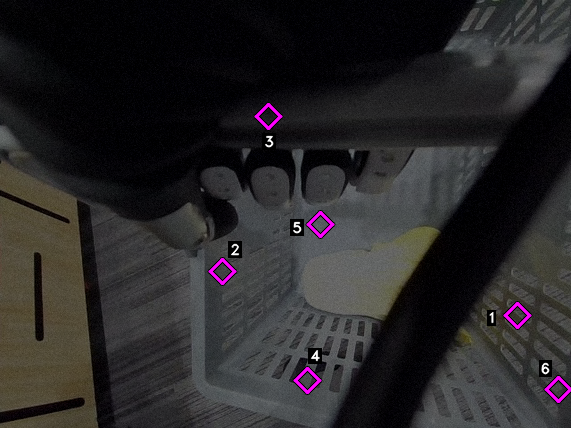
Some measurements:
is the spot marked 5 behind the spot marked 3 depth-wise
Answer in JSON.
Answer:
{"result": true}
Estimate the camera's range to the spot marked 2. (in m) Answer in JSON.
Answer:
{"result_m": 0.208}
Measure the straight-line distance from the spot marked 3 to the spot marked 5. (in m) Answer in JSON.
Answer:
{"result_m": 0.302}
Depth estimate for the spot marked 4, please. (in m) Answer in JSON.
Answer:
{"result_m": 0.222}
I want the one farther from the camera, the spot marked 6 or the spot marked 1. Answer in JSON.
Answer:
{"result": "spot marked 1"}
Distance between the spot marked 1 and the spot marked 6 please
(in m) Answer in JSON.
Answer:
{"result_m": 0.064}
